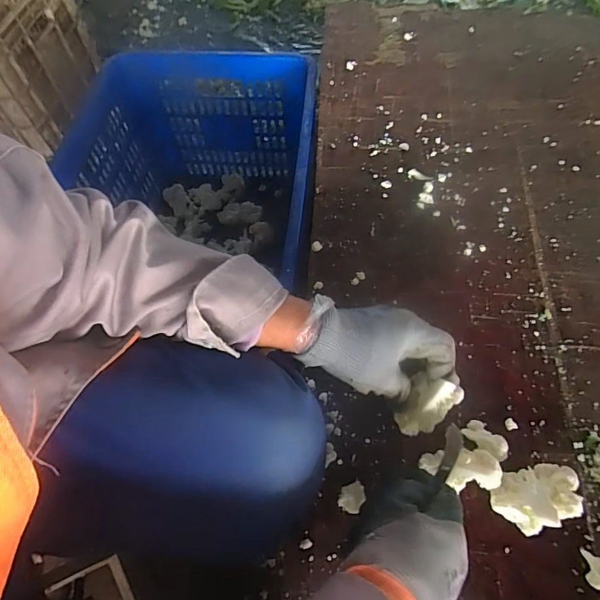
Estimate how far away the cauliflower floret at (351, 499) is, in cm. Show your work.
Edge pixels: (355, 481), (355, 514)
Real size ≈ 2.9 cm
Size in pixels = 514 - 481 = 33 px
Focal length ≈ 420 px
Depth = focal length · real size / size in pixels = 420 · 2.9 / 33 = 36.9 cm
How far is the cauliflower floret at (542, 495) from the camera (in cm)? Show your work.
Edge pixels: (489, 499), (582, 499)
Real size ≈ 7.8 cm
Size in pixels = 582 - 489 = 93 px
Depth = focal length · real size / size in pixels = 420 · 7.8 / 93 = 35.2 cm
